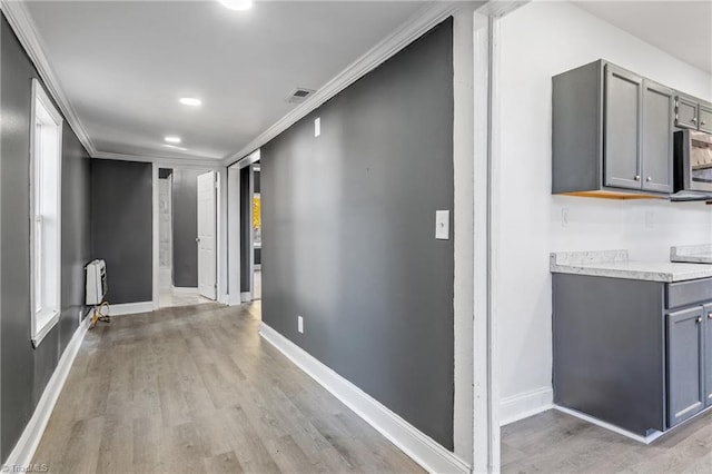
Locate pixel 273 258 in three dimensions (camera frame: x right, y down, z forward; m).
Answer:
(-0.83, 0.22, 4.13)

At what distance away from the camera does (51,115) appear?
2842 millimetres

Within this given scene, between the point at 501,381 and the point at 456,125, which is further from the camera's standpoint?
the point at 501,381

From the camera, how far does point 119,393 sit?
2867 millimetres

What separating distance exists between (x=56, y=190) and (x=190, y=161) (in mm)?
2988

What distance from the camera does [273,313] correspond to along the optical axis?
4.16 metres

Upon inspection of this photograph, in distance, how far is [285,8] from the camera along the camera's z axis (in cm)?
186

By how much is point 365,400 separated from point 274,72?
6.92 ft

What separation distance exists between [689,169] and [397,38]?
7.39 feet

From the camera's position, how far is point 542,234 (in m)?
2.54

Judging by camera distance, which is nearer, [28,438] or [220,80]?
[28,438]

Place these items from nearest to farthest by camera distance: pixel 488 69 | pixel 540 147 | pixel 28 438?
pixel 488 69, pixel 28 438, pixel 540 147

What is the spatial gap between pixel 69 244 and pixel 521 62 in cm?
388

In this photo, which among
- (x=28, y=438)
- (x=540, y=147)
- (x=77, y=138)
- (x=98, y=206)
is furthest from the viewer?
(x=98, y=206)

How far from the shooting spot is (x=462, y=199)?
1782 mm

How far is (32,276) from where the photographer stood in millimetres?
2252

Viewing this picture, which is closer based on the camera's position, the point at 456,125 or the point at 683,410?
the point at 456,125

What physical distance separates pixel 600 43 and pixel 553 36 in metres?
0.50

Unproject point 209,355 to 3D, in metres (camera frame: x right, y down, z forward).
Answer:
(-1.31, 1.06, 3.71)

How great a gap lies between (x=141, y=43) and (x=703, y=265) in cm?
366

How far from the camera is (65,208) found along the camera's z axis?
11.1 feet

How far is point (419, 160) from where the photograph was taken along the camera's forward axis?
2057mm

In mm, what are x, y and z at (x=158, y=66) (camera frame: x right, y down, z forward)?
(-1198, -1036, 2502)
